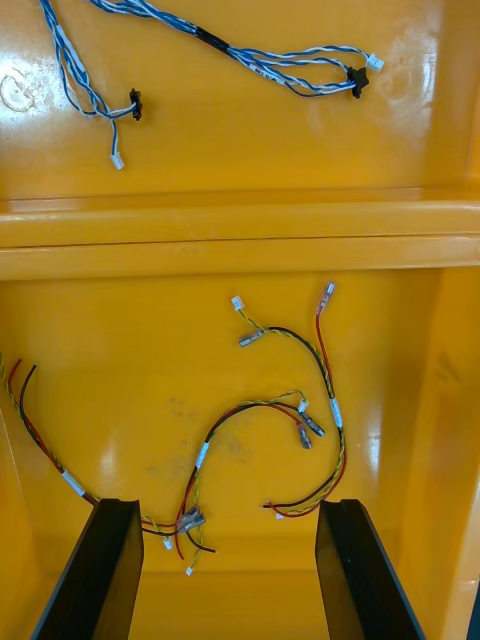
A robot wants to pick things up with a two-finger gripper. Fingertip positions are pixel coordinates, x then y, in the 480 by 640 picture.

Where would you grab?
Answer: [[109, 78], [132, 146]]

